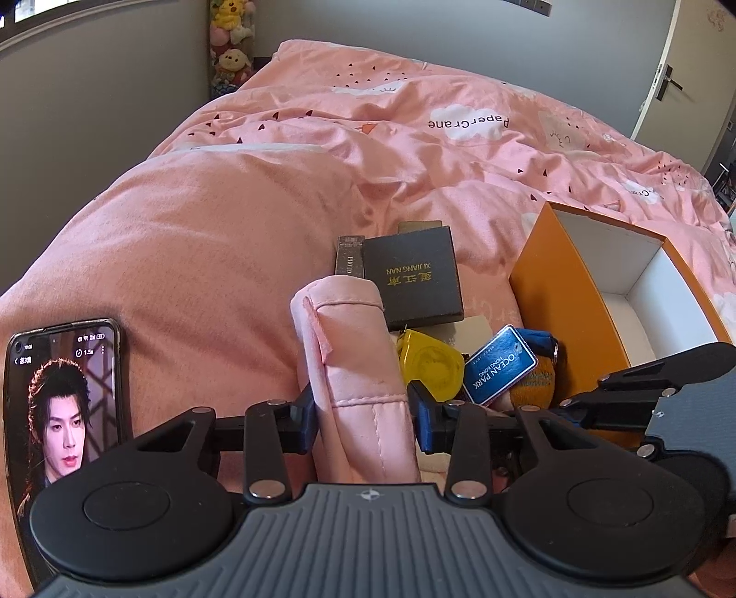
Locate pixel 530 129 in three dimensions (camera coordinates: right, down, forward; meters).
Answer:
(0.369, -0.409, 0.647)

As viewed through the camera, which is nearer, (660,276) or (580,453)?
(580,453)

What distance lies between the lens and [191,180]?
20.2 cm

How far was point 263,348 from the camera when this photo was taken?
0.594 ft

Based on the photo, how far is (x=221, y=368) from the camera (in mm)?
152

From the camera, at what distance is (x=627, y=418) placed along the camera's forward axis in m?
0.127

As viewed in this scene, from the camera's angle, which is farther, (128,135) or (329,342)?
(128,135)

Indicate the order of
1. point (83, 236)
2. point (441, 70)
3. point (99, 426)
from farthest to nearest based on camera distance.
point (441, 70) > point (83, 236) > point (99, 426)

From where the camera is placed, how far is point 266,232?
8.66 inches

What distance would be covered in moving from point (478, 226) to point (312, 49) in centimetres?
87.0

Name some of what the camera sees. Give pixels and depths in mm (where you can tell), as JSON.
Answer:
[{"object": "phone", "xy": [60, 414]}, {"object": "yellow tape measure", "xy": [430, 363], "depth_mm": 245}, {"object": "black box", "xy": [414, 275], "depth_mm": 268}, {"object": "blue Ocean Park tag", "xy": [498, 368], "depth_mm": 244}, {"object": "slim brown box", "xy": [349, 262], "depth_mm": 287}, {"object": "open orange box", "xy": [566, 294], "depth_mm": 275}]

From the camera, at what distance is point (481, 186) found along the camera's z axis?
447mm

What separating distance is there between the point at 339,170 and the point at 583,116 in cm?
109.9

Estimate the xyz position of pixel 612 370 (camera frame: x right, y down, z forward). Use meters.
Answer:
(0.173, 0.045, 0.196)

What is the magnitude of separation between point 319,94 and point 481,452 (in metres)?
0.746

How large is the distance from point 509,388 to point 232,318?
0.198 m

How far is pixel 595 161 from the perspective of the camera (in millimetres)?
718

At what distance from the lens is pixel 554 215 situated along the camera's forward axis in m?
0.295
